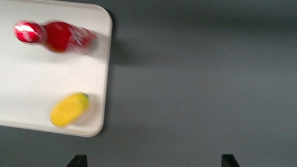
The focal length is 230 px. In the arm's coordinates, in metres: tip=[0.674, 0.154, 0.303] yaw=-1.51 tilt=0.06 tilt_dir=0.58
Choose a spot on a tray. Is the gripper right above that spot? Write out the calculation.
Tray: at (10, 80)
Going straight down, the gripper lands at: (167, 95)
Offset right in the image ≈ -0.326 m
Offset up in the image ≈ 0.037 m
Image right, in the arm's axes = (cos(yaw), sin(yaw)) = (cos(-1.51), sin(-1.51)) = (0.061, -0.998)
Image up, in the arm's axes = (-sin(yaw), cos(yaw)) = (0.998, 0.061)
Move = offset right × image right + offset up × image up = -0.326 × (0.061, -0.998) + 0.037 × (0.998, 0.061) = (0.017, 0.328) m
Target = tip + move = (0.674, 0.154) + (0.017, 0.328) = (0.691, 0.482) m
Distance to move = √(0.017² + 0.328²) = 0.328 m
Lined up (within 0.02 m)? 0.328 ≥ 0.02, so no
